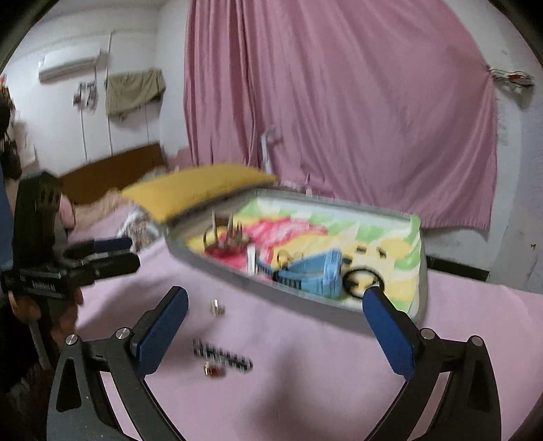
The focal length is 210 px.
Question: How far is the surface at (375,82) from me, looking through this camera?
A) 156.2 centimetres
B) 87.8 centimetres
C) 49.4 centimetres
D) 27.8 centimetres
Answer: B) 87.8 centimetres

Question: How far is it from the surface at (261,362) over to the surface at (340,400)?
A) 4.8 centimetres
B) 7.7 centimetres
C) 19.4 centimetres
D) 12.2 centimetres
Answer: B) 7.7 centimetres

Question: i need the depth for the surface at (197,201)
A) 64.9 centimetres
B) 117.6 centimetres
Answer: A) 64.9 centimetres

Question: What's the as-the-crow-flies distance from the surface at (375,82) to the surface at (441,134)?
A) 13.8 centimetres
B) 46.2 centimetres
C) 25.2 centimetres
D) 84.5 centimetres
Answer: B) 46.2 centimetres

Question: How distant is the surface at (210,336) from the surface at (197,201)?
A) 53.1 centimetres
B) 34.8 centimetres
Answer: A) 53.1 centimetres

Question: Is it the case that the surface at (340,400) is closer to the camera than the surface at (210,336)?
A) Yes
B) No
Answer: A) Yes

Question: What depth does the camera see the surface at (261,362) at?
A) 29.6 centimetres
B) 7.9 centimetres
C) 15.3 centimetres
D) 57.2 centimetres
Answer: C) 15.3 centimetres

